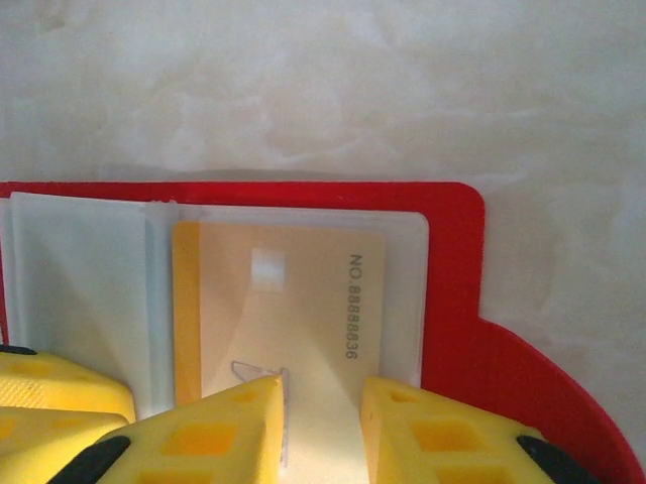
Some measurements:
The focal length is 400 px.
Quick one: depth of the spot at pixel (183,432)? 2.7 inches
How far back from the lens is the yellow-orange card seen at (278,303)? 3.8 inches
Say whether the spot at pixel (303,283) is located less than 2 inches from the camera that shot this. No
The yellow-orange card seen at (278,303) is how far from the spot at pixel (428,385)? 1.6 inches
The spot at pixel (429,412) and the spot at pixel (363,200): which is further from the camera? The spot at pixel (363,200)
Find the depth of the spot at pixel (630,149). 2.9 inches
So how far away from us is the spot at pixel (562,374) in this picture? 3.2 inches
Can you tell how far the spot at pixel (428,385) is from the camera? 3.5 inches
